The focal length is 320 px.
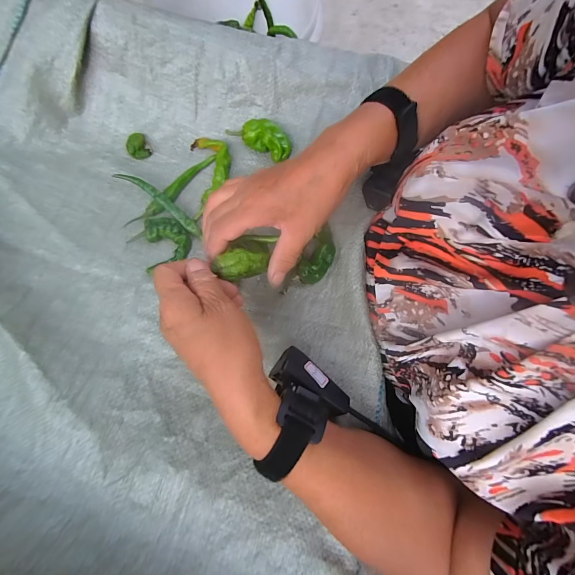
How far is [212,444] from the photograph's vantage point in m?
0.300

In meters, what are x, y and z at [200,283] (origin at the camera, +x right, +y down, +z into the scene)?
(-0.066, -0.003, 0.244)

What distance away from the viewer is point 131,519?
0.278 m

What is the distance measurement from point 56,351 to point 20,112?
0.273 m

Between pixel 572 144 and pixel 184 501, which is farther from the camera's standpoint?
pixel 184 501

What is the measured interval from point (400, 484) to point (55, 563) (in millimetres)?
276

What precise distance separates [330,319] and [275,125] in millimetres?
244

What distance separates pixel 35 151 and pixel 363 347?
435 millimetres

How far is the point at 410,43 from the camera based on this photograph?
104.3 cm

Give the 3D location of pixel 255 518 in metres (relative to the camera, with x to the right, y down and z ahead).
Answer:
(-0.027, 0.195, 0.270)

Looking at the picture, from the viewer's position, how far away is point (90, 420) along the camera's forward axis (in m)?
0.296

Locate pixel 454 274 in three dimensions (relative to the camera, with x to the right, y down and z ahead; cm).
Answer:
(11.1, -0.8, 21.2)

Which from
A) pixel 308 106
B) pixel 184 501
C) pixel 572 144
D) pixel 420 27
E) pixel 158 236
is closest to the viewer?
pixel 572 144

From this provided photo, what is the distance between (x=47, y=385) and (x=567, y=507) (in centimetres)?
38.9

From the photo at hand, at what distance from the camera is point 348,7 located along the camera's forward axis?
41.96 inches

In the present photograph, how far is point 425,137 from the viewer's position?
0.987 feet

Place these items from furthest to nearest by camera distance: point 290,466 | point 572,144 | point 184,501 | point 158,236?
point 158,236 → point 184,501 → point 290,466 → point 572,144

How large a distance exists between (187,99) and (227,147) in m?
0.076

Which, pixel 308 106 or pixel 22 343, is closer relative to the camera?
pixel 22 343

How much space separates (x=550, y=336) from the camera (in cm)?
15.9

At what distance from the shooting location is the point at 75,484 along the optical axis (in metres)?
0.285

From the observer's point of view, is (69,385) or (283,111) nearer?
(69,385)

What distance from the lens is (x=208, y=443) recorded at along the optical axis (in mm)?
300
